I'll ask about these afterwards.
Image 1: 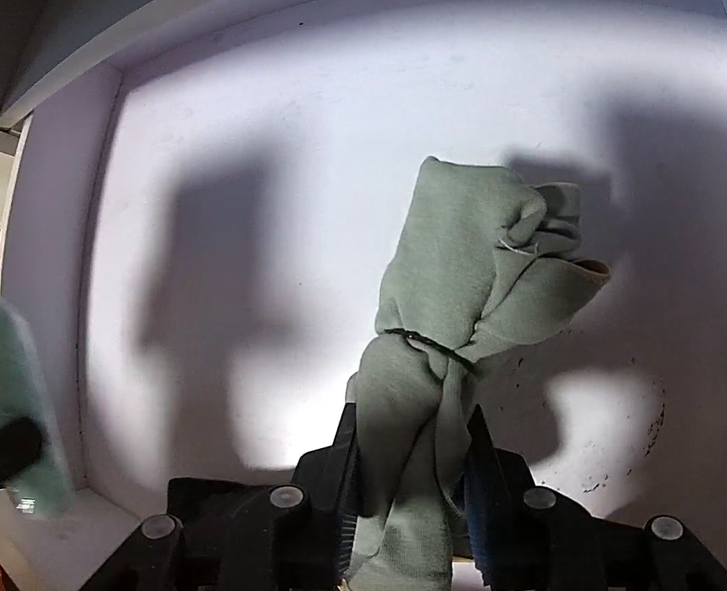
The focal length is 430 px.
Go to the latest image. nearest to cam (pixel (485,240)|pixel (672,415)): Pixel (485,240).
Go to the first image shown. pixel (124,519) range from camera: 25.4 centimeters.
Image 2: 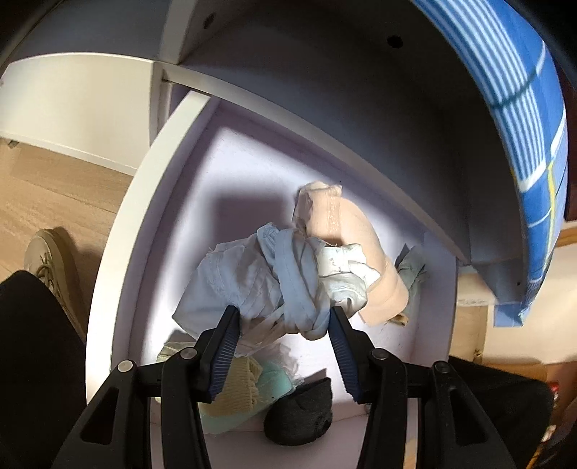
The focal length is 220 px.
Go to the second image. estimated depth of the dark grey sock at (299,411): 17.6 centimeters.
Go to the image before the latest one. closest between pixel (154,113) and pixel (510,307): Pixel (510,307).
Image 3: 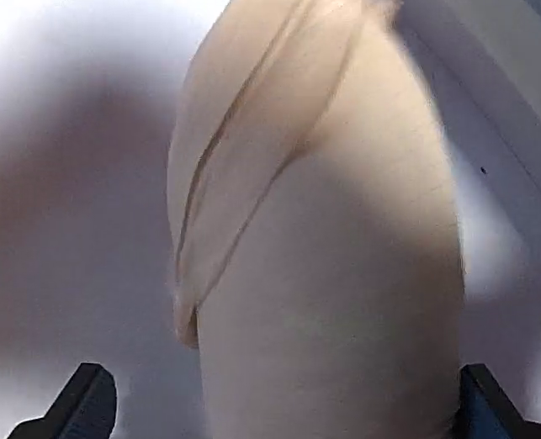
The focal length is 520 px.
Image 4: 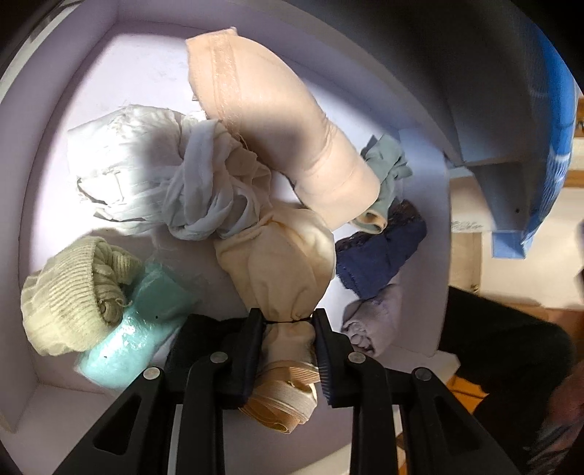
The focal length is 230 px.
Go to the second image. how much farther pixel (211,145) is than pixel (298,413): 3.0 centimeters.
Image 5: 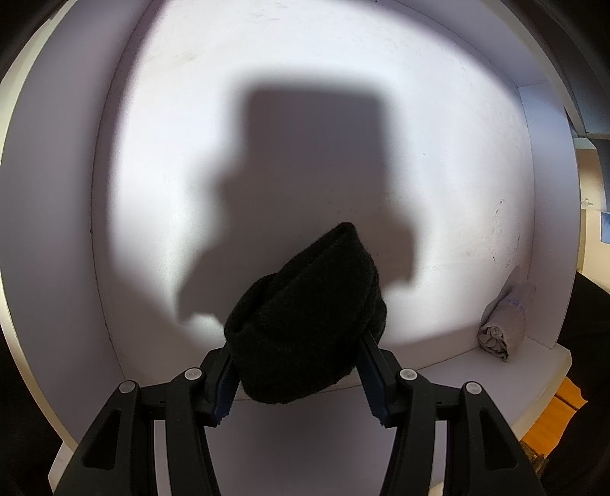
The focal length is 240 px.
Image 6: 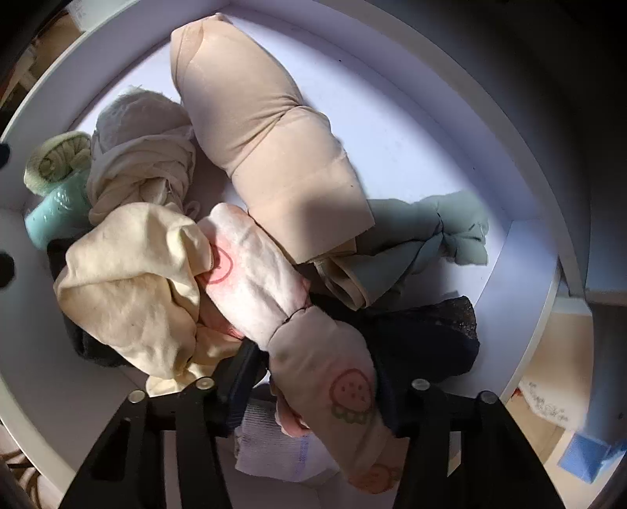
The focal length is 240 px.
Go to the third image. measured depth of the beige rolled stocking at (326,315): 9.2 centimeters.
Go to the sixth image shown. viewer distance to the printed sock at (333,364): 9.0 centimeters.
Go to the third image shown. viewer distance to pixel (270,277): 9.5 centimeters.
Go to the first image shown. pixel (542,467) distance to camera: 15.5 centimeters.
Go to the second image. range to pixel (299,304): 10.0 centimeters.
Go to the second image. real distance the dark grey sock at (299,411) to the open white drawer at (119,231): 21.6 centimeters.
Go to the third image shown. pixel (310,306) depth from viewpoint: 9.2 centimeters.
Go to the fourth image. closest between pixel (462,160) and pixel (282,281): Pixel (282,281).
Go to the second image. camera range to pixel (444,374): 5.3 centimeters.
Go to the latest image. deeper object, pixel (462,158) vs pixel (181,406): Pixel (462,158).
